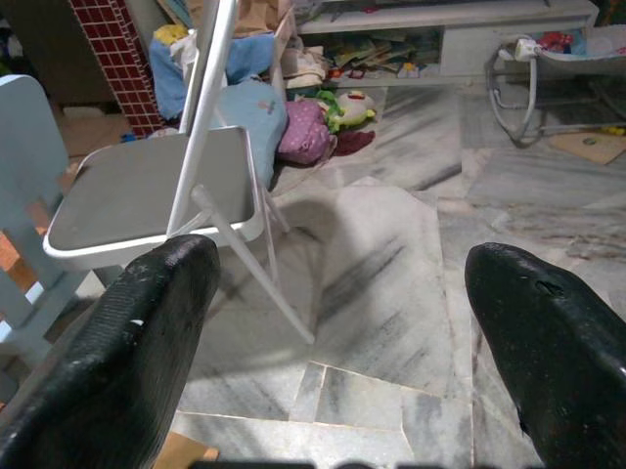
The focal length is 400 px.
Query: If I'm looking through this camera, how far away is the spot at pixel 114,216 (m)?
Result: The camera is 0.68 metres from the spot at pixel 114,216.
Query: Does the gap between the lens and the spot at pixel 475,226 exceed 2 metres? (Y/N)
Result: N
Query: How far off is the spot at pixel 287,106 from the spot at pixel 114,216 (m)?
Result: It comes to 0.90 metres.
